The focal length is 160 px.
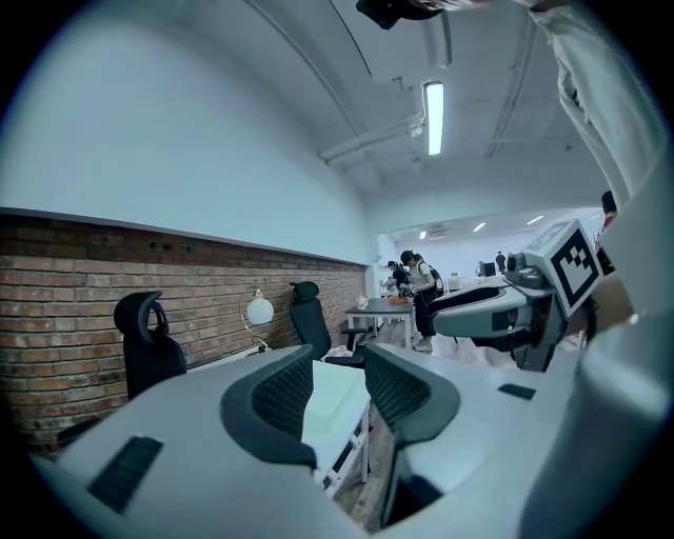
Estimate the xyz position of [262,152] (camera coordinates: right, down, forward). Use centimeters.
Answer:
(-58.4, -90.5, 99.9)

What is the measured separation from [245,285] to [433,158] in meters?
3.913

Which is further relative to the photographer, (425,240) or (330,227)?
(425,240)

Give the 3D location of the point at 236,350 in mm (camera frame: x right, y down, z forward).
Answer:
(-634, 507, 827)

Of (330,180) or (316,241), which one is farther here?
(330,180)

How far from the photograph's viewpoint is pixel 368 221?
348.1cm

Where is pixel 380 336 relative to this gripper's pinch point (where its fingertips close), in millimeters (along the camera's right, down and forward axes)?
(818, 1271, 2802)

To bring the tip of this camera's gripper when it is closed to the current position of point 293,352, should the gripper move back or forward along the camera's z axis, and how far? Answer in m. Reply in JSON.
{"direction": "back", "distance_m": 0.028}

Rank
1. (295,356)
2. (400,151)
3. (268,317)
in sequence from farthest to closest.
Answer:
(400,151) > (268,317) > (295,356)

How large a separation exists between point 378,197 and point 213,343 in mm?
3749

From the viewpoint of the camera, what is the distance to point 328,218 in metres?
1.881

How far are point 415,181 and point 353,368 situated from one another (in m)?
3.754

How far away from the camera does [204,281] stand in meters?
0.732

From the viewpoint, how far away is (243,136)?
2.717ft

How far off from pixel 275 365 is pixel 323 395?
50.5cm

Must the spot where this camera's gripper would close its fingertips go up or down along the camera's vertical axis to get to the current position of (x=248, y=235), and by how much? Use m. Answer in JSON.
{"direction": "up", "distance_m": 0.259}

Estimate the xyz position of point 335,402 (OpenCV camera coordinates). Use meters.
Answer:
(-0.009, 0.394, 0.385)

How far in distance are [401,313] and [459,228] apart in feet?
15.726

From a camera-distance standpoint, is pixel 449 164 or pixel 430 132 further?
pixel 449 164

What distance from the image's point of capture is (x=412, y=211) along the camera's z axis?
3103 mm

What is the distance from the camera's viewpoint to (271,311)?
29.58 inches

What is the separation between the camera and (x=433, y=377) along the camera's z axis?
0.161 feet

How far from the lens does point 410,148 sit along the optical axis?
81.18 inches

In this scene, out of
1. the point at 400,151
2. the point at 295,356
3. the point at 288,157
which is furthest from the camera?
the point at 400,151

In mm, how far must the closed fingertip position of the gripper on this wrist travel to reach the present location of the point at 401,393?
57

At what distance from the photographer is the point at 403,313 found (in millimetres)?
1695

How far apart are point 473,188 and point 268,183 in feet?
12.330
